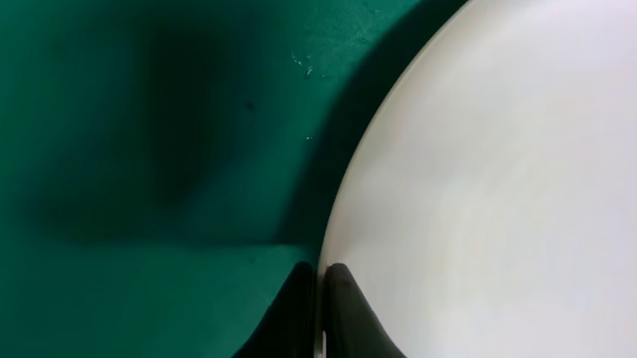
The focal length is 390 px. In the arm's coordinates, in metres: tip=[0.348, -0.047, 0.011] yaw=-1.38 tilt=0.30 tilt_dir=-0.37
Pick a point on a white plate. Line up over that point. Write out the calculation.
White plate: at (512, 229)
Where the gripper would land: (308, 250)
Offset right in the image ≈ 0.065 m
Offset up in the image ≈ 0.003 m
Image right, in the arm's axes = (cos(yaw), sin(yaw)) = (cos(-1.38), sin(-1.38)) = (0.190, -0.982)
Image up, in the arm's axes = (-sin(yaw), cos(yaw)) = (0.982, 0.190)
Move = offset right · image right + offset up · image up = 0.065 · (0.190, -0.982) + 0.003 · (0.982, 0.190) = (0.015, -0.063) m
New position = tip + move = (0.348, -0.047) + (0.015, -0.063) = (0.363, -0.110) m
Length of the move = √(0.015² + (-0.063)²) = 0.065 m
Lined up before the move (within 0.02 m)? 0.065 ≥ 0.02, so no
